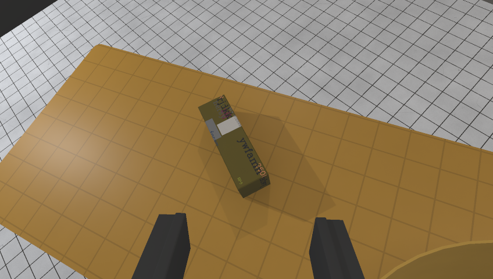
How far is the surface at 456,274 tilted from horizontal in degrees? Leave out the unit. 70
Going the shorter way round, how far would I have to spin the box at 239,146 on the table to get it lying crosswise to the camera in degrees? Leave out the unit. 64
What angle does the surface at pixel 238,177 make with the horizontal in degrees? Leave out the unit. 0
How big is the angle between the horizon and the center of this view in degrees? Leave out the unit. 64
